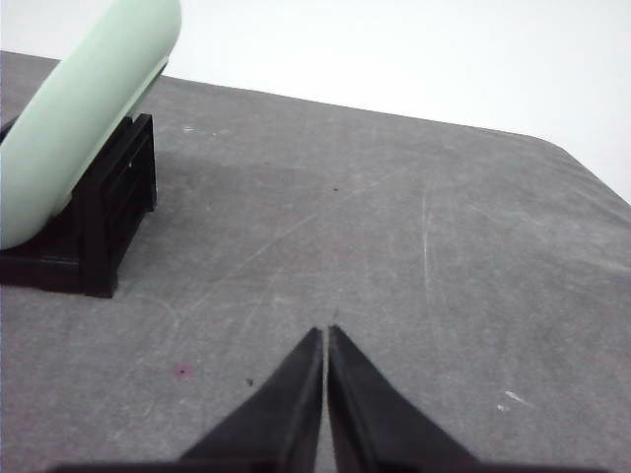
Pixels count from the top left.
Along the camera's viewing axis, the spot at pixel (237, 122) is 56.3 centimetres out.
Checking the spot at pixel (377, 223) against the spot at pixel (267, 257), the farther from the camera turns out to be the spot at pixel (377, 223).
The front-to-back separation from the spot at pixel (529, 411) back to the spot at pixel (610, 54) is 38.4 centimetres.
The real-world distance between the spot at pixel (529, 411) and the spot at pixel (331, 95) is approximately 53.9 centimetres.
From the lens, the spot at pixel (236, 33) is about 63.4 centimetres away.
